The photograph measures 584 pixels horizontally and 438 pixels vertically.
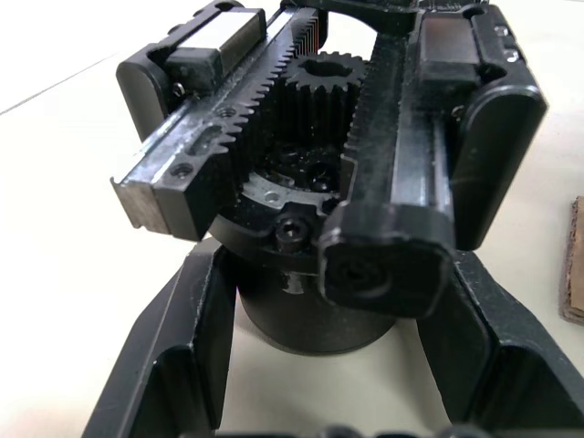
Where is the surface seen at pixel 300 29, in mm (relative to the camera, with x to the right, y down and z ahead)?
(2, -41, 77)

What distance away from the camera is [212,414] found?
0.066 meters

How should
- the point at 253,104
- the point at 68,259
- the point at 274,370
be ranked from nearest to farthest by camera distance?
the point at 253,104 < the point at 274,370 < the point at 68,259

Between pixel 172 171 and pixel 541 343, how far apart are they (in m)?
0.063

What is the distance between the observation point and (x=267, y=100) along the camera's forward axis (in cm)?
6.3

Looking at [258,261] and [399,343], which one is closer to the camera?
[258,261]

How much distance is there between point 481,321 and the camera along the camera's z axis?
61 mm

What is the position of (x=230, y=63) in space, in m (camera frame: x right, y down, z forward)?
(-0.011, -0.027, 0.064)

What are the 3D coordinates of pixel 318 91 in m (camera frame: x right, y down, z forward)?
(0.005, -0.023, 0.065)

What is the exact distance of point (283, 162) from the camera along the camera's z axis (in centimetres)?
6.9

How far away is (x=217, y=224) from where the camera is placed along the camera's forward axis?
2.41 inches

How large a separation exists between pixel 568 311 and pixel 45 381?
0.137 m

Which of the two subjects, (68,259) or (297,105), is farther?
(68,259)

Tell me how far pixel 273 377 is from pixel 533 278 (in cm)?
8.0

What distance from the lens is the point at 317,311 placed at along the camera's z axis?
0.076 meters

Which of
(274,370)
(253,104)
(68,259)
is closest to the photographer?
(253,104)

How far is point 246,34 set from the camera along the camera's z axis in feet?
0.222

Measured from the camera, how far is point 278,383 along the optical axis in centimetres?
8.7

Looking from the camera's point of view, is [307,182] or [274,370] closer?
[307,182]

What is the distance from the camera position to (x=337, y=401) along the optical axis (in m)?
0.083

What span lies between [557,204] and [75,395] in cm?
15.6

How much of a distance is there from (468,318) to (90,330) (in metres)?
0.094
